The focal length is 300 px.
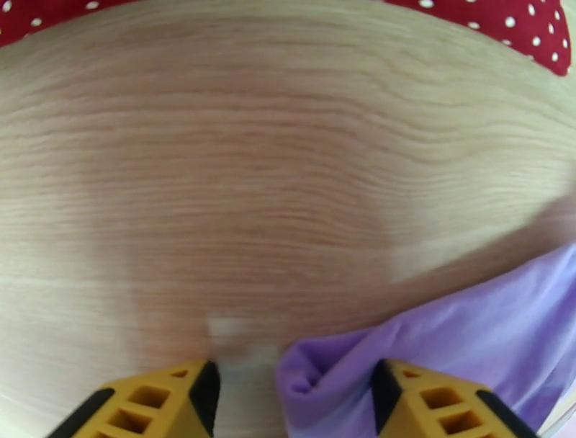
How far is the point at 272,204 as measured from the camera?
76 mm

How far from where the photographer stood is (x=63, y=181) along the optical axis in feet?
0.215

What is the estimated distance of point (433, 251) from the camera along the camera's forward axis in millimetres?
87

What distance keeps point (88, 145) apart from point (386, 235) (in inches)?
3.40

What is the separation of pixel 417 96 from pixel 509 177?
47 millimetres

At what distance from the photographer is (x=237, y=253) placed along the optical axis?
79 mm

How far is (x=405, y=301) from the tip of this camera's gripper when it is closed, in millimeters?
42

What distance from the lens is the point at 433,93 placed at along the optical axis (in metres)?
0.072

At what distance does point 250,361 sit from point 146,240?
5.0cm

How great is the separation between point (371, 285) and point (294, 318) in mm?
25

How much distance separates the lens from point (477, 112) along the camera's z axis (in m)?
0.075

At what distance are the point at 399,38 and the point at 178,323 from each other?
104mm

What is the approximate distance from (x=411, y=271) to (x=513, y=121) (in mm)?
65

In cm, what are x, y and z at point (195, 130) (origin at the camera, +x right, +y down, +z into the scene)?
(-2.3, -2.3, 6.8)

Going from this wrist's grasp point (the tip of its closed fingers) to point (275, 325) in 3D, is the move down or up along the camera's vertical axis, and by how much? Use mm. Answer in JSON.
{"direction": "up", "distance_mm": 18}

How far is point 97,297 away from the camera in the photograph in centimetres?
7.7

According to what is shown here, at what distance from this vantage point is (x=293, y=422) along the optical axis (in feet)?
0.268

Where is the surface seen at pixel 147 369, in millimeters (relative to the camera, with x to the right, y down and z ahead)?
(-50, 50, 87)

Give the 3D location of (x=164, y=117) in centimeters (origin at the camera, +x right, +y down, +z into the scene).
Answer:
(-3.1, -2.6, 6.6)

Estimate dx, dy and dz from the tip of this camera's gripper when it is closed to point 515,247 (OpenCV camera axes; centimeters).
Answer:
(8.6, -4.0, 0.3)

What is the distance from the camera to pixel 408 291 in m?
0.090

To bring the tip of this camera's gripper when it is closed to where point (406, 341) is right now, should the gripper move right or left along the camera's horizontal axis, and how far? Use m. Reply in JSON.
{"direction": "right", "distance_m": 0.035}
